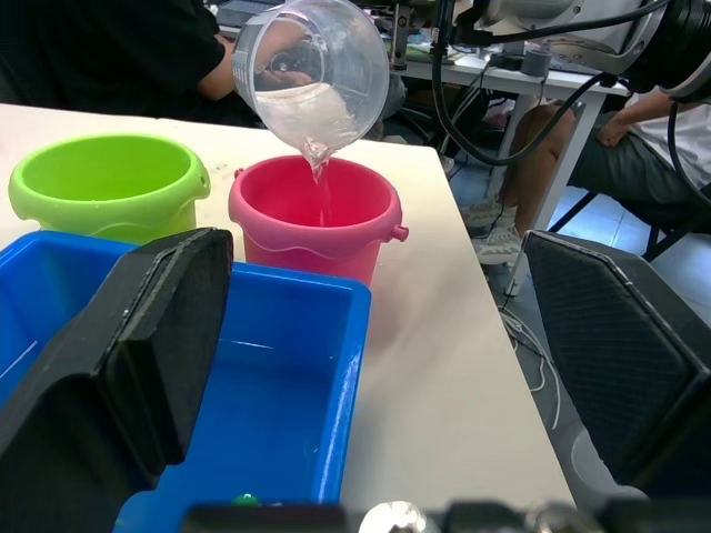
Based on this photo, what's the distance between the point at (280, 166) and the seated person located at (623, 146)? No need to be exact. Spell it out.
One hundred twenty-four centimetres
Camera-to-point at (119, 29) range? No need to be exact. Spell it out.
Eighty-four centimetres
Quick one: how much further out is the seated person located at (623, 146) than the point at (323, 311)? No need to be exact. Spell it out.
Ninety-eight centimetres
